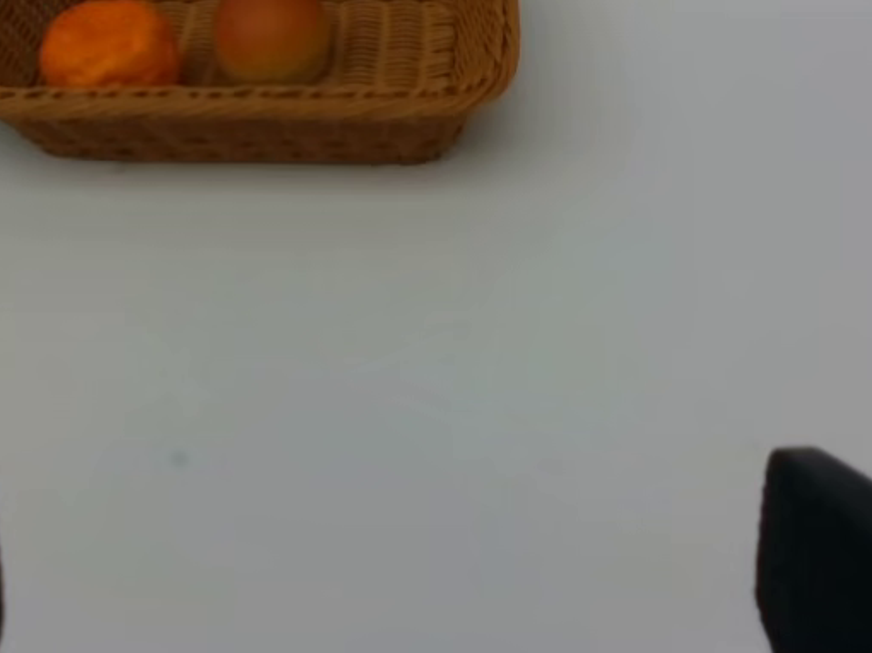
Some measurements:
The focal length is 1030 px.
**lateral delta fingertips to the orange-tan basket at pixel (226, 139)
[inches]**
left by 2.5

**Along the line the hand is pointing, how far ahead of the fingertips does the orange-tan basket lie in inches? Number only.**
16.5

